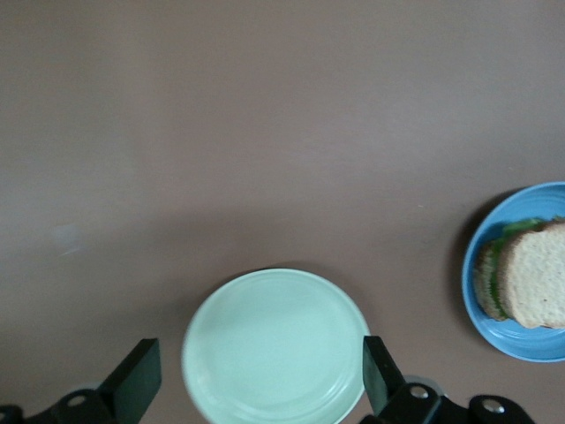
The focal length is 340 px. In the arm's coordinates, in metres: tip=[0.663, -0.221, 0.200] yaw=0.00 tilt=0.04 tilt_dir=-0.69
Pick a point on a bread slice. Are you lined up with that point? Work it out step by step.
Bread slice: pixel (531, 271)
Going straight down, the gripper lands at: (269, 250)
Error right in the image ~ 0.282 m
Error up in the image ~ -0.026 m
Image right, in the arm's axes = (cos(yaw), sin(yaw)) = (cos(0.00), sin(0.00)) = (1.000, 0.000)
Image up, in the arm's axes = (-sin(yaw), cos(yaw)) = (0.000, 1.000)
Move = error right * image right + error up * image up = 0.282 * (1.000, 0.000) + (-0.026) * (0.000, 1.000) = (0.282, -0.026) m
Goal = tip + move = (0.663, -0.221) + (0.282, -0.026) = (0.945, -0.247) m
Length of the move = sqrt(0.282**2 + (-0.026)**2) = 0.283 m
Lined up (within 0.02 m)? 0.283 >= 0.02, so no
